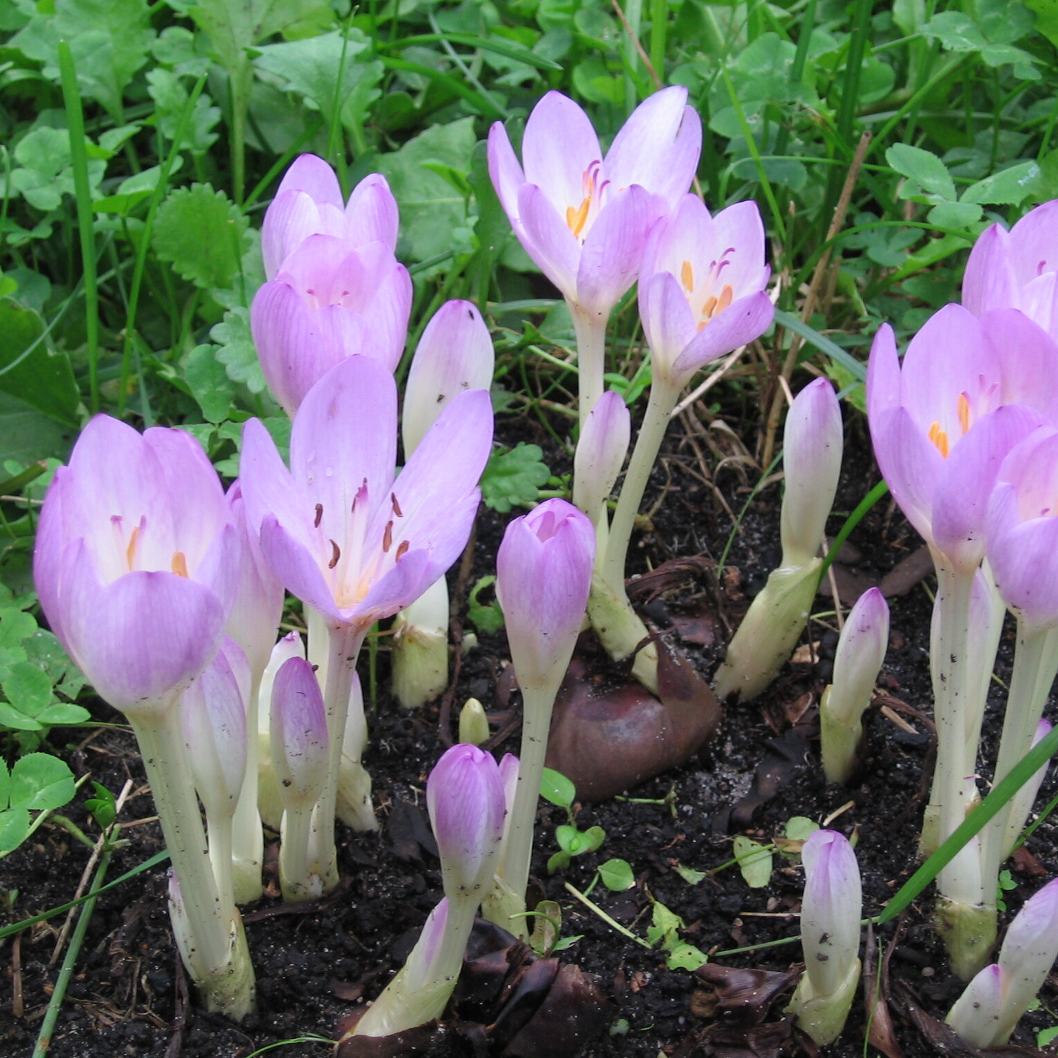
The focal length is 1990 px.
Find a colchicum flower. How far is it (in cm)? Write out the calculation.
Pixel: (152, 635)
Endpoints: (110, 419), (224, 1012)
Apparent size = √((224 − 110)² + (1012 − 419)²) = 604 px
Physical size ≈ 12.8 cm
Distance from the camera = focal length × physical size ÷ apparent size = 1990 × 12.8 ÷ 604 = 42.2 cm
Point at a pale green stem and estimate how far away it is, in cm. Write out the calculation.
Pixel: (335, 742)
Endpoints: (323, 889), (343, 627)
Apparent size = √((343 − 323)² + (889 − 627)²) = 263 px
Physical size ≈ 6.3 cm
Distance from the camera = focal length × physical size ÷ apparent size = 1990 × 6.3 ÷ 263 = 47.7 cm
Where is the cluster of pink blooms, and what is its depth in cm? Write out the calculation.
Pixel: (1031, 419)
Endpoints: (1023, 220), (1044, 623)
Apparent size = √((1044 − 1023)² + (623 − 220)²) = 404 px
Physical size ≈ 9.2 cm
Distance from the camera = focal length × physical size ÷ apparent size = 1990 × 9.2 ÷ 404 = 45.3 cm
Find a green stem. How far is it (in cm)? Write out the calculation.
Pixel: (83, 208)
Endpoints: (66, 41), (98, 408)
Apparent size = √((98 − 66)² + (408 − 41)²) = 368 px
Physical size ≈ 11.3 cm
Distance from the camera = focal length × physical size ÷ apparent size = 1990 × 11.3 ÷ 368 = 61.1 cm
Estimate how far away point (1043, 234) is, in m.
0.502
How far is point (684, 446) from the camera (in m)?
0.692
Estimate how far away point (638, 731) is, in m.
0.560
